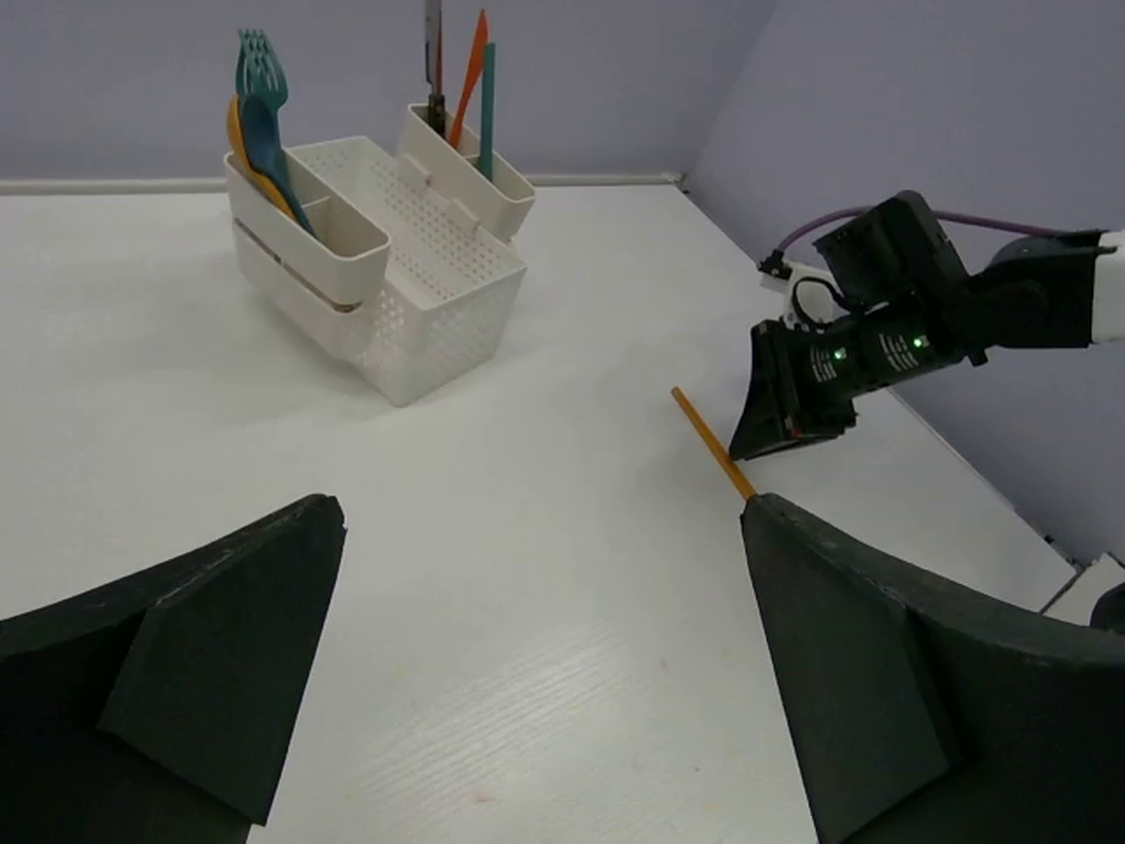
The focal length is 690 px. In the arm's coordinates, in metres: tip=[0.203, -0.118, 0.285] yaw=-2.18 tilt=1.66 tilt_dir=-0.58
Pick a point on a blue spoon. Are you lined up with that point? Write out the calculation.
Blue spoon: pixel (259, 122)
Where the gripper would land if it went straight down: (369, 840)
Error right in the image ~ -0.155 m
Error up in the image ~ 0.333 m
Image right, in the arm's axes = (cos(yaw), sin(yaw)) = (cos(-2.18), sin(-2.18)) = (-0.572, -0.820)
Image up, in the arm's axes = (-sin(yaw), cos(yaw)) = (0.820, -0.572)
Move = error right * image right + error up * image up = -0.155 * (-0.572, -0.820) + 0.333 * (0.820, -0.572) = (0.362, -0.063) m
New position = tip + move = (0.203, -0.118) + (0.362, -0.063) = (0.565, -0.181) m
Distance to move = sqrt(0.362**2 + (-0.063)**2) = 0.367 m
Lined up (within 0.02 m)? 0.367 >= 0.02, so no
